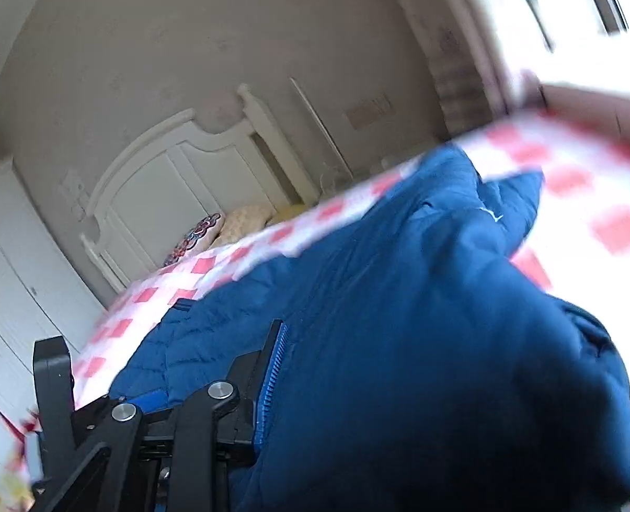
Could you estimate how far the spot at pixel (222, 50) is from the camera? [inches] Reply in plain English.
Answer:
Relative to the camera, the spot at pixel (222, 50) sits at a depth of 43.5 inches.
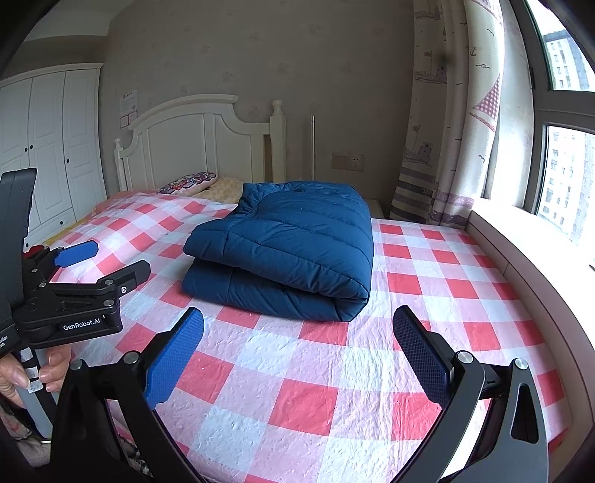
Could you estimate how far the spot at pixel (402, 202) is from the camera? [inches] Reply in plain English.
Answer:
Relative to the camera, the spot at pixel (402, 202) sits at a depth of 36.3 inches.
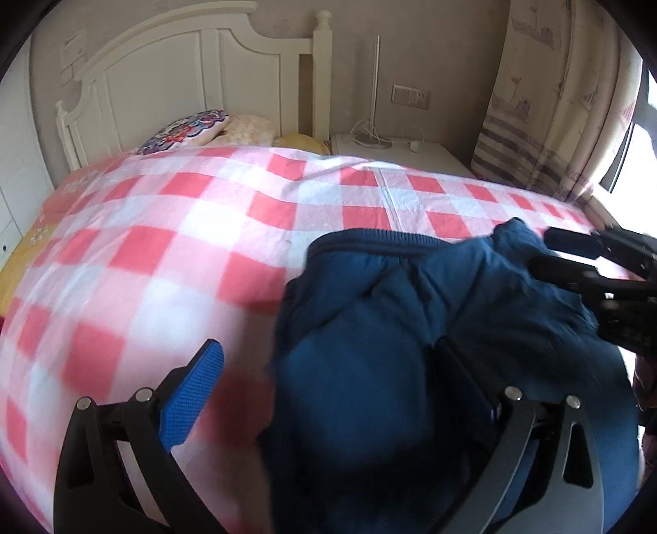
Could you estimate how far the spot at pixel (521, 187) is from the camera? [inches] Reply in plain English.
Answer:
Relative to the camera, the spot at pixel (521, 187) sits at a depth of 27.1 inches.
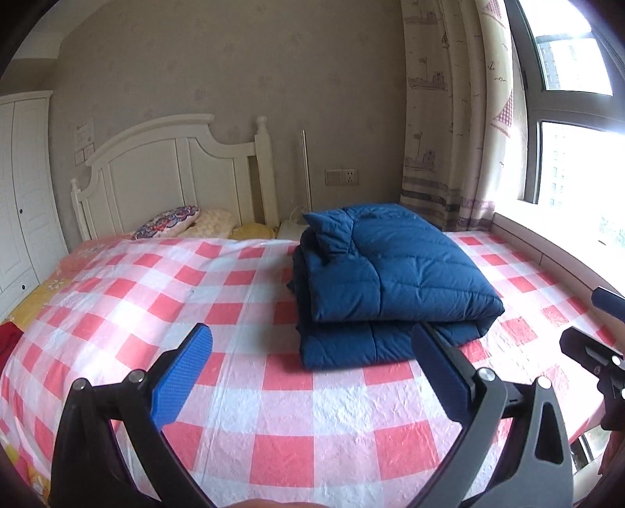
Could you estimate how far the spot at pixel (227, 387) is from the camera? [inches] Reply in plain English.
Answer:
Relative to the camera, the spot at pixel (227, 387) sits at a depth of 8.6 inches.
